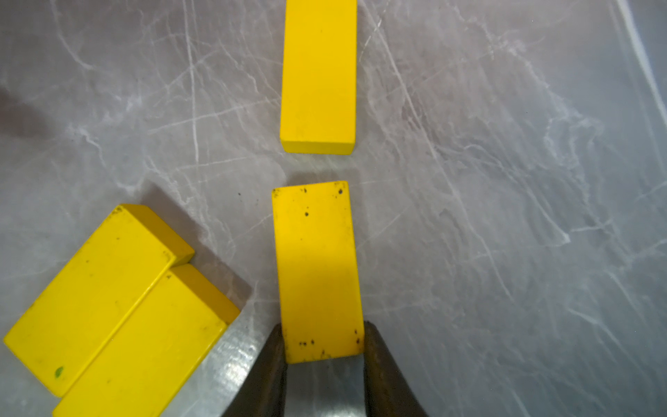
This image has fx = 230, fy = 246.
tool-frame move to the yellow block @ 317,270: 0.4 cm to the left; 2.8 cm up; 0.5 cm forward
